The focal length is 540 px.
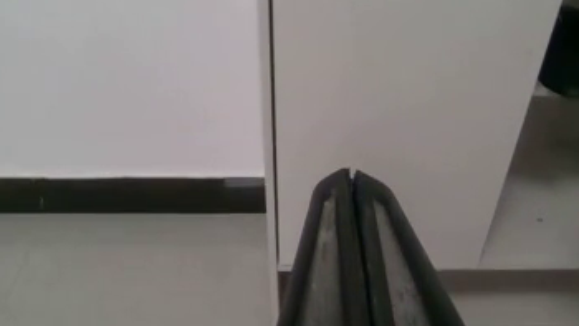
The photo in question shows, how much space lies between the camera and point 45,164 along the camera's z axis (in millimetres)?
853

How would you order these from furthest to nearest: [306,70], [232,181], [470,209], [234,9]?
1. [232,181]
2. [234,9]
3. [470,209]
4. [306,70]

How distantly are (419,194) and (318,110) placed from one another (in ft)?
0.484

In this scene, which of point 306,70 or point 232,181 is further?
point 232,181

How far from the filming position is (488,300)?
2.382 ft

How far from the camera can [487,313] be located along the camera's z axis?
70.8cm

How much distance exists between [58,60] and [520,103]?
1.944 ft

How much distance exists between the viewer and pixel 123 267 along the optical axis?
81.3 centimetres

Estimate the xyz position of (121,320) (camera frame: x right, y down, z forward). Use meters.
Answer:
(-0.232, 0.218, 0.742)

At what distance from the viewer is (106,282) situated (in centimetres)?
79.2

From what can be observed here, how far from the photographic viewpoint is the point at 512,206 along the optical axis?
2.376 feet

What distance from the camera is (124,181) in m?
0.866

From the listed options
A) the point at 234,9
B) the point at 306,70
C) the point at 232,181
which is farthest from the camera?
the point at 232,181

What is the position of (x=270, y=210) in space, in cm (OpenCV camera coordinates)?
(-1.9, 5.0, 55.6)

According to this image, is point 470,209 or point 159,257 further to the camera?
point 159,257

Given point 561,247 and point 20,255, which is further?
point 20,255

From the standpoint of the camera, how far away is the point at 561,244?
0.671 metres

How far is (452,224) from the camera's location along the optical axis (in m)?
0.582

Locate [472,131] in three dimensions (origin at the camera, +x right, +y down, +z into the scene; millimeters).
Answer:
(174, -29, 514)

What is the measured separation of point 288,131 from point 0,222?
61.5 cm

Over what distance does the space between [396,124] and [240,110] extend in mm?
343

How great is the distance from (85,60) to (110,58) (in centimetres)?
3.4

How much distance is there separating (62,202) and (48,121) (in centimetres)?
14.3
